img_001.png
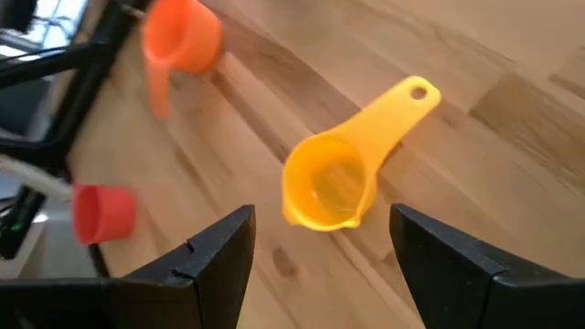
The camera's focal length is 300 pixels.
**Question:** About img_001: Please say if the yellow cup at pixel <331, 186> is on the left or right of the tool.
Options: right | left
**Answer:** right

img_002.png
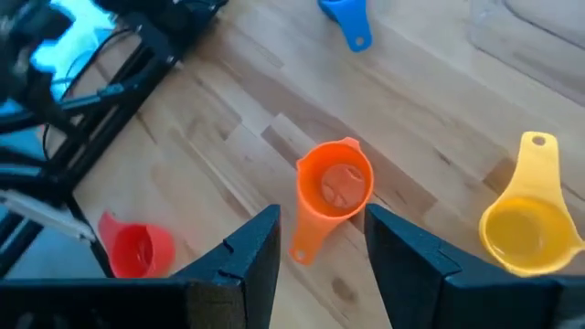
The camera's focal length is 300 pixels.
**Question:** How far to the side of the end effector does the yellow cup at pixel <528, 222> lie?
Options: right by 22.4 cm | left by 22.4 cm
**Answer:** right by 22.4 cm

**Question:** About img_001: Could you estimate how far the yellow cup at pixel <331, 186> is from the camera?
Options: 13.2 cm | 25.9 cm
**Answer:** 25.9 cm

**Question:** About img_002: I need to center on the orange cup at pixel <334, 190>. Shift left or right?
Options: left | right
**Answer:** right

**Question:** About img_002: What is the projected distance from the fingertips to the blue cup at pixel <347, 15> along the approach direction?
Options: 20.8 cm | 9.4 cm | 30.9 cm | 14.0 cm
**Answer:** 30.9 cm

